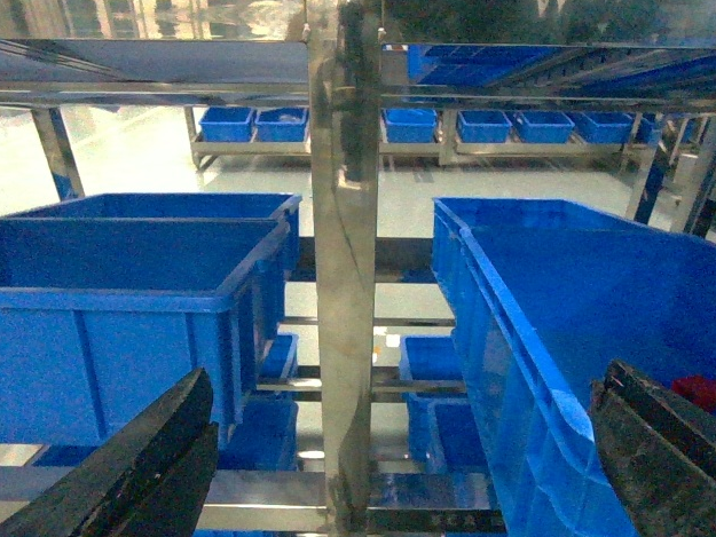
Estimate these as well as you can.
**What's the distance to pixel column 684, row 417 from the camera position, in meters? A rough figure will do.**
Depth: 0.08 m.

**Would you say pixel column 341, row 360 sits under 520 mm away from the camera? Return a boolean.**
true

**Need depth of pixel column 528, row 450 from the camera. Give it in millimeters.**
Approximately 326 mm.

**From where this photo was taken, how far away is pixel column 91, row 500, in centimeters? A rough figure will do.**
That's 7 cm.

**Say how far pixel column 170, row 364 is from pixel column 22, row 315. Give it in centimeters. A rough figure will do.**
roughly 14 cm

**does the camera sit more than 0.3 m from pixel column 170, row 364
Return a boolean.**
true

